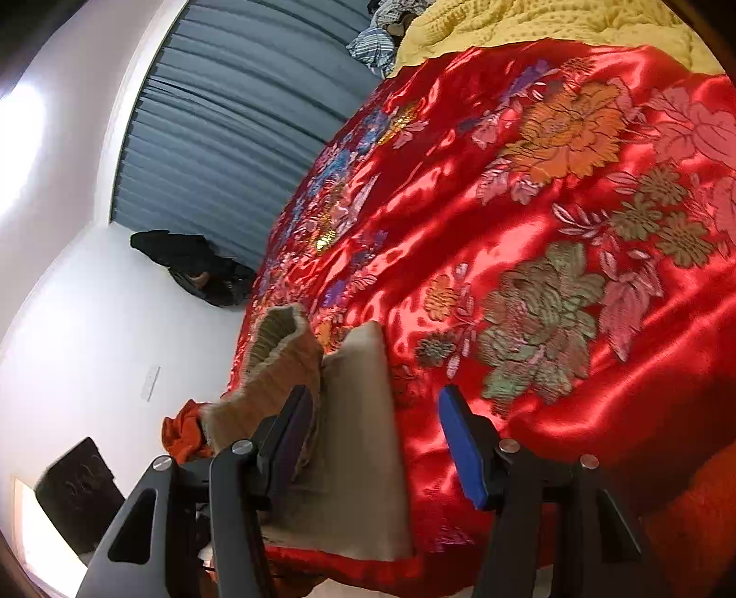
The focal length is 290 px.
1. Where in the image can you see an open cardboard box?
Not in frame
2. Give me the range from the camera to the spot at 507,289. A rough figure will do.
16 centimeters
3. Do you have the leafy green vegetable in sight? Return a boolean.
False
